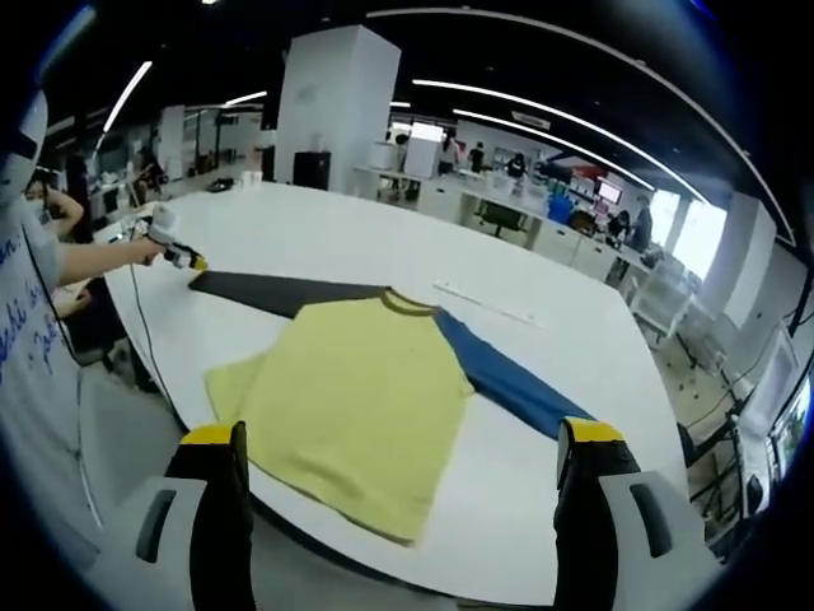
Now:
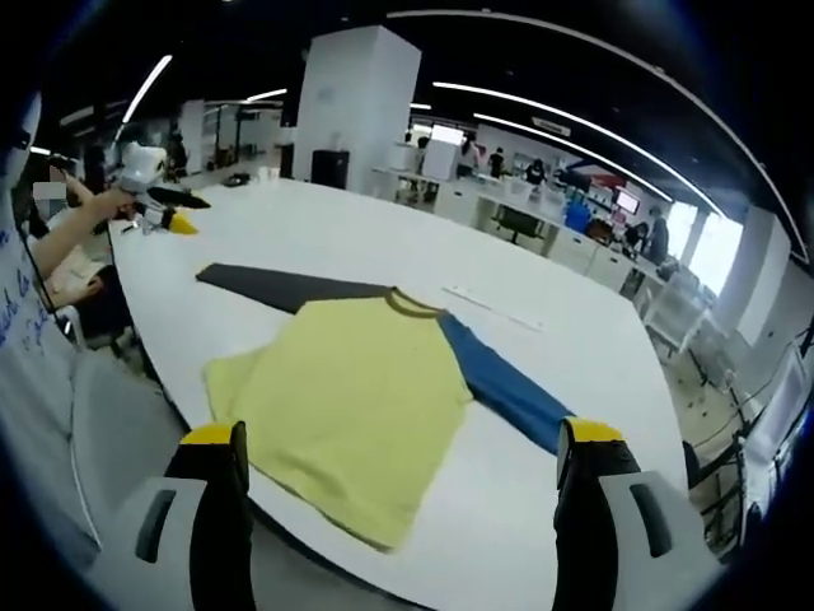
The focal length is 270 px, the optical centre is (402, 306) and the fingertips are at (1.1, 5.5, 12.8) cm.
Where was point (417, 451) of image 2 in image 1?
[426, 445]
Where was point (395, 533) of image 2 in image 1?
[413, 527]
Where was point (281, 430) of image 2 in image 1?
[290, 434]
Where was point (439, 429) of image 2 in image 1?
[444, 422]
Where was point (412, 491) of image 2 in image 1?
[425, 484]
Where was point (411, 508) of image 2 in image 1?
[426, 500]
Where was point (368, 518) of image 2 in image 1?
[386, 515]
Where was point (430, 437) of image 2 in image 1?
[436, 430]
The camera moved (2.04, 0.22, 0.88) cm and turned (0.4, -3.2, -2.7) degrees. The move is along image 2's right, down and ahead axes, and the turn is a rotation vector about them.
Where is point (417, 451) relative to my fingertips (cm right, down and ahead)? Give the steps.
Match in image 1: (426, 445)
Lens distortion: small
Corrected for the turn = (426, 445) rotated by (-0.4, 3.2, 2.7) degrees = (435, 450)
Disparity in x = 435 - 417 = 18 px
Pixels from centre = 435 - 402 = 33 px
Depth = (focal length * move right - pixels from centre * move ahead) / disparity = (270 * 2.04 - 33 * 0.88) / 18 = (550.8 - 29.04) / 18 = 521.76 / 18 = 29.0 cm
Right of the camera ≈ 1.9 cm
Down from the camera ≈ 17.3 cm
Offset = (right, down, depth) - fingertips = (1.9, 17.3, 29.0) - (1.1, 5.5, 12.8) = (0.8, 11.8, 16.2) cm
Between the fingers? no
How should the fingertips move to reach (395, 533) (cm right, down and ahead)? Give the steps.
Match in image 1: (413, 527)
Lens distortion: too large to triangulate
Depth by eye ≈ 20.5 cm
Right of the camera ≈ -0.7 cm
Down from the camera ≈ 23.5 cm
Offset = (right, down, depth) - fingertips = (-0.7, 23.5, 20.5) - (1.1, 5.5, 12.8) = (-1.8, 18.0, 7.7) cm
Between the fingers? no
